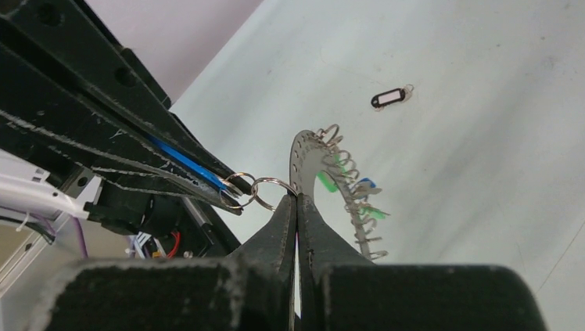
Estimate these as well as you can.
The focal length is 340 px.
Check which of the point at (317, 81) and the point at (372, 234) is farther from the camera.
The point at (317, 81)
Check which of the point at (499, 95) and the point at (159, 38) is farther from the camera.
The point at (159, 38)
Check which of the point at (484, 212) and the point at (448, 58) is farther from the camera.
The point at (448, 58)
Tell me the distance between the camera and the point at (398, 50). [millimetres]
500 millimeters
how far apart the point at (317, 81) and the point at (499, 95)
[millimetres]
266 millimeters
